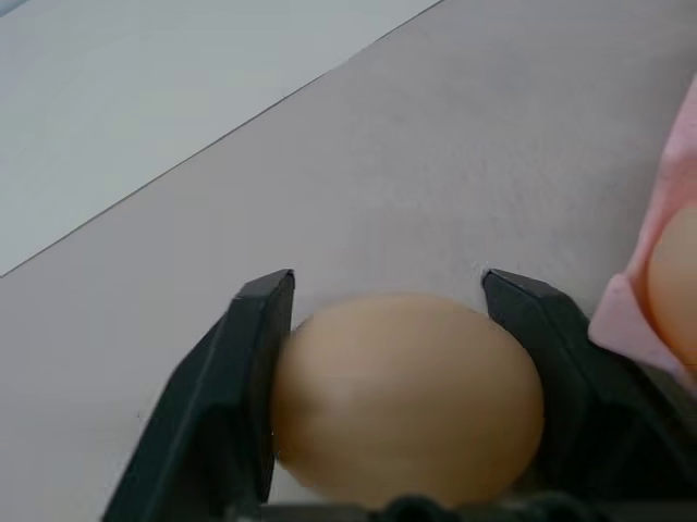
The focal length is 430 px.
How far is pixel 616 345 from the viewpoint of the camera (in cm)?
6.2

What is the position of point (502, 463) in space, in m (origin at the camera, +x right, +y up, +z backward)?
(0.024, -0.032, -0.068)

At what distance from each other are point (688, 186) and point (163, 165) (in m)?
0.160

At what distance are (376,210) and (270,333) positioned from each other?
0.057 meters

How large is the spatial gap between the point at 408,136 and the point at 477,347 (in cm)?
8.1

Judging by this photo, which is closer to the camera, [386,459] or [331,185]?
[386,459]

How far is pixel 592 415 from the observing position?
6.1 cm

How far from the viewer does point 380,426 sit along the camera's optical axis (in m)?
0.066

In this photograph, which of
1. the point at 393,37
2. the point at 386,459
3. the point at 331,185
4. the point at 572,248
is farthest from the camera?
the point at 393,37

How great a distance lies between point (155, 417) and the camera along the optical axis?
0.197ft

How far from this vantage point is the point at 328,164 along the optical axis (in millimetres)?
136

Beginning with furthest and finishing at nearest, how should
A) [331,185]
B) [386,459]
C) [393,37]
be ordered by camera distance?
[393,37], [331,185], [386,459]

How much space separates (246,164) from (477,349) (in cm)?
10.7

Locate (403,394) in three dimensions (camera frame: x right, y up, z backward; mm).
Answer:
(8, -20, -66)

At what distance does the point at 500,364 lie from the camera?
0.071 metres

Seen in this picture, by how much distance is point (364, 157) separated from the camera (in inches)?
5.24

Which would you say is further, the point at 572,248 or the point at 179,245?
the point at 179,245

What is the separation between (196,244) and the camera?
134 millimetres

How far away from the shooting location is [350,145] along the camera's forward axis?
0.138m

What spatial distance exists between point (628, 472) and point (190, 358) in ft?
0.219

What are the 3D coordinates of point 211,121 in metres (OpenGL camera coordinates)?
(-0.054, 0.057, -0.169)

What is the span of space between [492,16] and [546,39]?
0.024 meters

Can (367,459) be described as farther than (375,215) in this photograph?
No
